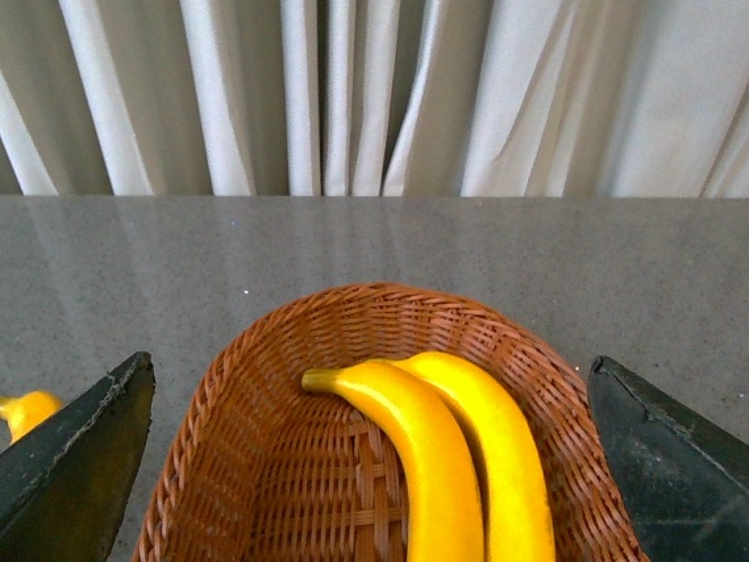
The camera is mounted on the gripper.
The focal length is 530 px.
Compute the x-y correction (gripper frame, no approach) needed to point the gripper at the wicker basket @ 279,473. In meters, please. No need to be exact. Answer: left: 0.04 m / down: 0.21 m
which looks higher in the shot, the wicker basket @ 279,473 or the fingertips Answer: the fingertips
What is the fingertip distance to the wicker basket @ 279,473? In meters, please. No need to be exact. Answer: approx 0.26 m
